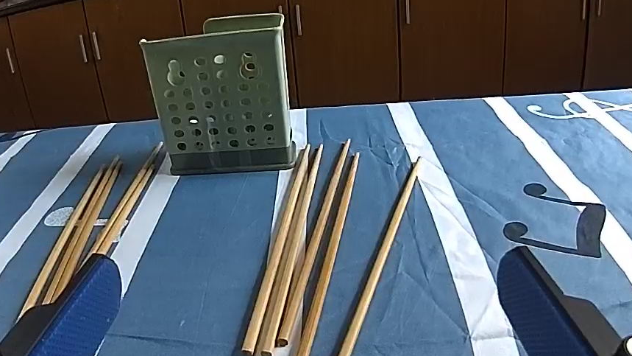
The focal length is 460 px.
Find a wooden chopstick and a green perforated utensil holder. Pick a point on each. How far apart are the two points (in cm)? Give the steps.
Wooden chopstick: at (399, 209), depth ≈ 37.4 cm
Green perforated utensil holder: at (219, 86), depth ≈ 42.0 cm
Difference across the image ≈ 19.2 cm
Depth difference = 42.0 - 37.4 = 4.6 cm
Total distance = √(difference across the image² + depth difference²) = √(19.2² + 4.6²) = 19.7 cm
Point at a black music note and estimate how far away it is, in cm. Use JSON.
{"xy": [591, 219], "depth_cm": 33.0}
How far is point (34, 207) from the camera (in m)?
0.41
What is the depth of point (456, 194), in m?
0.39
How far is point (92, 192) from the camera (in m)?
0.43
